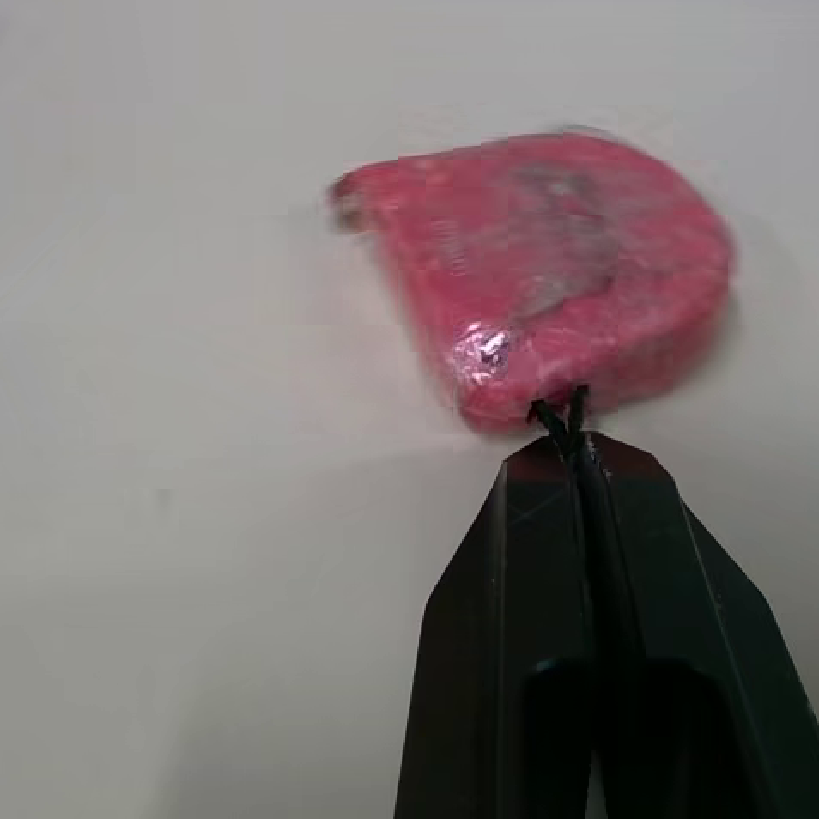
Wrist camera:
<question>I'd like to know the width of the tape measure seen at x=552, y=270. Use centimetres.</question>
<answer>5.6 cm</answer>
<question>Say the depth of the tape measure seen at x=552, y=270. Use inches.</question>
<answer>4.1 in</answer>
